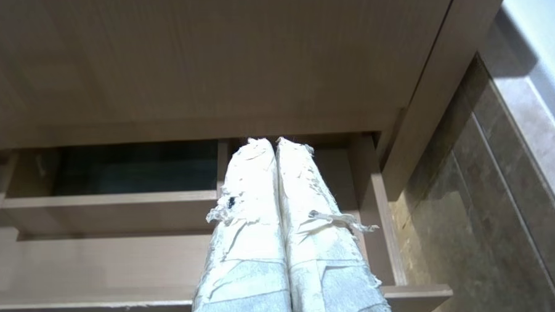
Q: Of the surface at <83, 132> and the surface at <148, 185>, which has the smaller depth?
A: The surface at <83, 132> is nearer the lens.
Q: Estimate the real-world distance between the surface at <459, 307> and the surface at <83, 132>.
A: They're about 70.8 cm apart.
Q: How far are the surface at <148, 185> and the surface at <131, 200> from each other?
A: ~21.5 cm
